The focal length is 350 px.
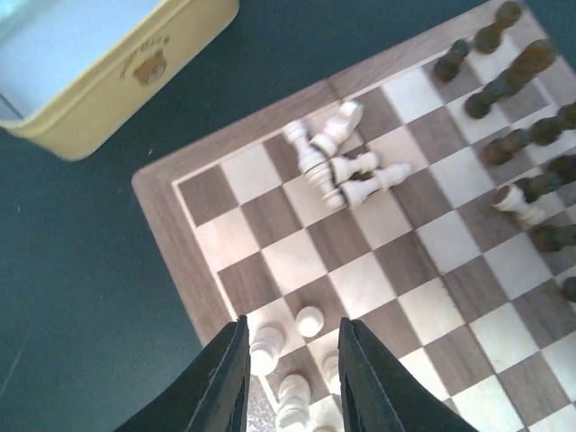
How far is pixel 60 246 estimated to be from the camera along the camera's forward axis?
245 mm

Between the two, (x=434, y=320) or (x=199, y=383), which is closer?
(x=199, y=383)

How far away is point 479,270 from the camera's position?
206 mm

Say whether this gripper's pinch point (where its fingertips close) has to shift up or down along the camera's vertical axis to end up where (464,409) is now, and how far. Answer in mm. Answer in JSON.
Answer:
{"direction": "down", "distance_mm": 74}

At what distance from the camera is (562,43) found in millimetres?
254

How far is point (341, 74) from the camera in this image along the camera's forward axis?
0.756ft

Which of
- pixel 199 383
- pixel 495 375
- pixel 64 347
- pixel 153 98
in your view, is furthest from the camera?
pixel 153 98

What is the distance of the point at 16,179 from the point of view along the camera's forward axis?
0.837 feet

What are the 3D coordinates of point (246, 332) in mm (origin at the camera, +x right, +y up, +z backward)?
(-10, -29, -88)

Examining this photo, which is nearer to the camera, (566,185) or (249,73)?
(566,185)

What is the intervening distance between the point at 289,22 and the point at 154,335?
246 millimetres

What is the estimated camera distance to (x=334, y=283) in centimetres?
20.9

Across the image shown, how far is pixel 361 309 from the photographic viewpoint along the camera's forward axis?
8.09 inches

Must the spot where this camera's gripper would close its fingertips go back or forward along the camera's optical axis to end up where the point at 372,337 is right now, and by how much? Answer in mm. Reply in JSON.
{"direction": "back", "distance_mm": 18}

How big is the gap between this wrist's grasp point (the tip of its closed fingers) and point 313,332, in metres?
0.112

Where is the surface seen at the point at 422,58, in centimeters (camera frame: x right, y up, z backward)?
(9.1, 10.4, -23.0)

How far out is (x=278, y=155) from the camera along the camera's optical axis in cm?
22.3

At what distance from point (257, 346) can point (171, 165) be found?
0.126 m

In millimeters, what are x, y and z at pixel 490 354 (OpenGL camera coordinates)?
(117, -78, -198)

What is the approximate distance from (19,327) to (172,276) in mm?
120

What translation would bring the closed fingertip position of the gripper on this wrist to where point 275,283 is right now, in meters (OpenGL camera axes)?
(-0.008, -0.007, -0.115)

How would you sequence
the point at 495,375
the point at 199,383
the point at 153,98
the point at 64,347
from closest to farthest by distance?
the point at 199,383 < the point at 495,375 < the point at 64,347 < the point at 153,98

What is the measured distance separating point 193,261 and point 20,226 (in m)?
0.139

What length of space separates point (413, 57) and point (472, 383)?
0.203 m

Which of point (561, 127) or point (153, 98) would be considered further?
point (153, 98)

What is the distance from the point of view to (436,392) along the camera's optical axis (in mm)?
196

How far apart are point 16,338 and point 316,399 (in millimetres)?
203
